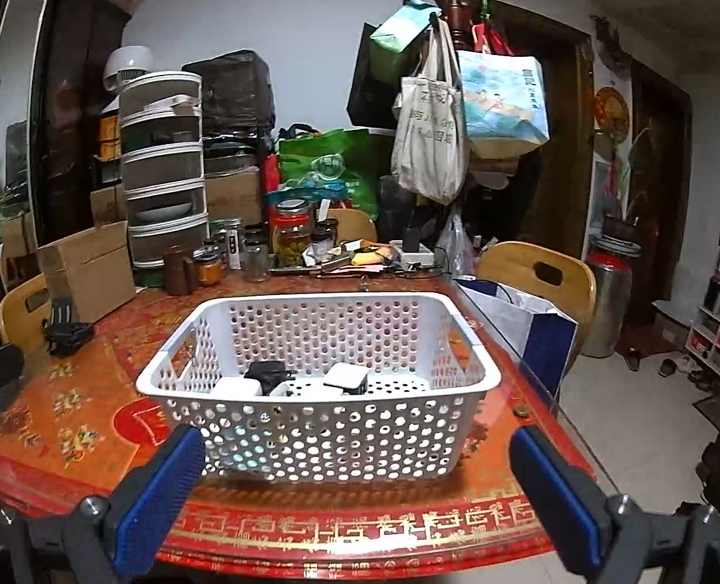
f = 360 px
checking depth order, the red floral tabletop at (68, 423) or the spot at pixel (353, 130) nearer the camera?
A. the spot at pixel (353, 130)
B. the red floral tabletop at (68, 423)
B. the red floral tabletop at (68, 423)

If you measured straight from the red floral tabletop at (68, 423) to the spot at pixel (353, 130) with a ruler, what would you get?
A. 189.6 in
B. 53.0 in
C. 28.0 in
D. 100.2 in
B. 53.0 in

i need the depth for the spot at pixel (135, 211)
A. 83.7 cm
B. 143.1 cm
A. 83.7 cm

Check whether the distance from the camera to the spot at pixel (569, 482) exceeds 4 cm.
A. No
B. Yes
B. Yes

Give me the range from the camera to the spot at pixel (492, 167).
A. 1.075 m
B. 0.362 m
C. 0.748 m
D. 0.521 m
A. 1.075 m

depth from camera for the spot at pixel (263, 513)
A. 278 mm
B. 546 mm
A. 278 mm

